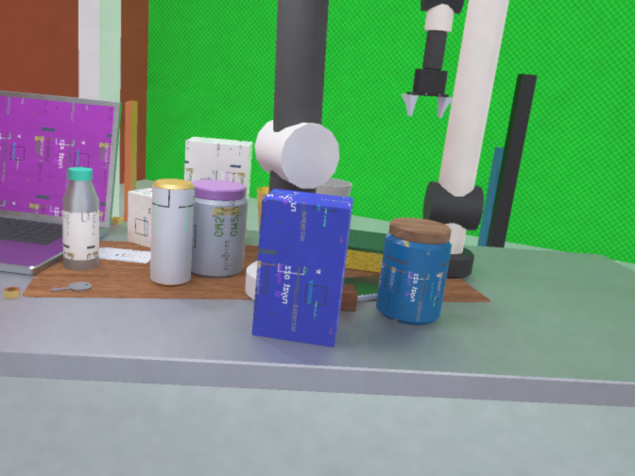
Query: Does the jar seen at (218, 229) appear closer to the camera than the laptop seen at (0, 179) in this picture?
Result: yes
Query: Does the key seen at (75, 287) appear closer to the camera than the spot at (482, 252) in this picture?
Result: yes
Query: Does the spot at (388, 440) appear closer to the camera than the can seen at (171, 231) in this picture?
Result: no
Query: Does the spot at (13, 248) appear closer to the camera than the spot at (18, 209) in this picture?
Result: yes
Query: From the can seen at (171, 231), how far is the laptop seen at (0, 179)? Use a full sentence.
Result: Taking depth into account, the can seen at (171, 231) and the laptop seen at (0, 179) are 42.8 centimeters apart.
Query: Work out how far the spot at (471, 385) is from the camera's viewpoint. Use a full sentence.
Result: The spot at (471, 385) is at a depth of 59.1 centimeters.
